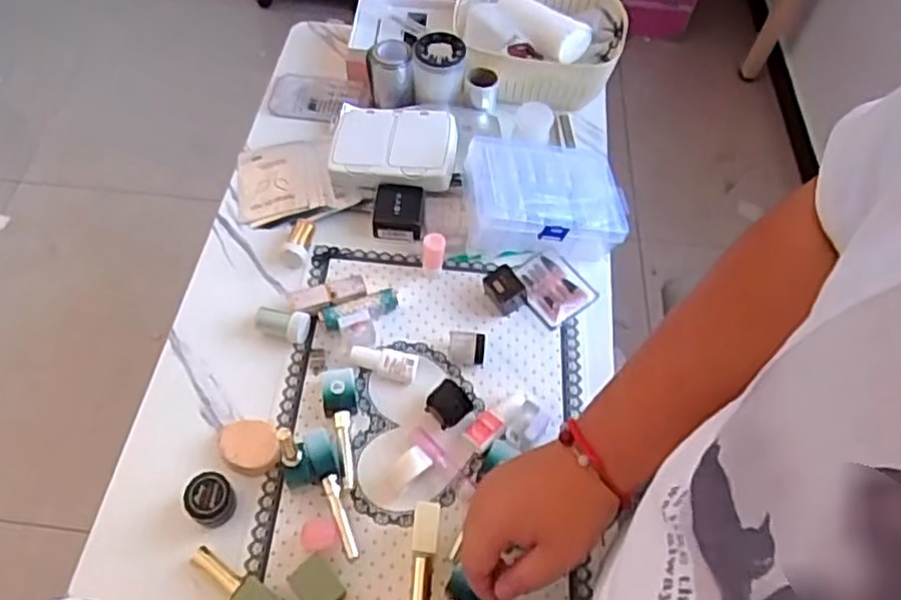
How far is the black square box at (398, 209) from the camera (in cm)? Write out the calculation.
Edge pixels: (398, 184), (398, 240)
Real span ≈ 6.3 cm
Apparent span = 240 − 184 = 56 px
Focal length ≈ 700 px
Depth = focal length × real span ÷ apparent span = 700 × 6.3 ÷ 56 = 78.8 cm
